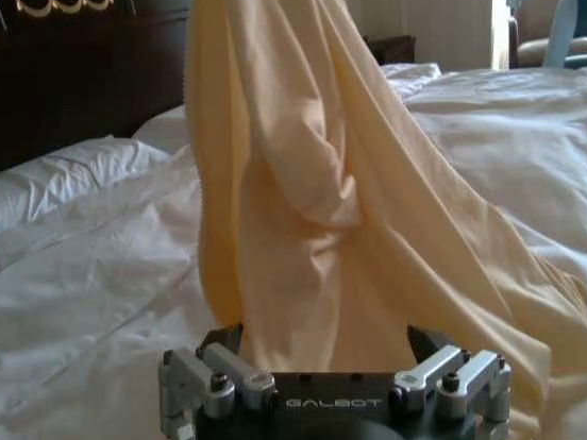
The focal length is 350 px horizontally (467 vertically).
[INFO] the spot at pixel (527, 51) rearward offset from the spot at pixel (418, 67): 4.0ft
[INFO] farther target (the spot at pixel (111, 60), the spot at pixel (491, 50)): the spot at pixel (491, 50)
[INFO] the spot at pixel (479, 17) range from camera: 9.4ft
[INFO] farthest of the spot at pixel (91, 283) and the spot at pixel (5, 393): the spot at pixel (91, 283)
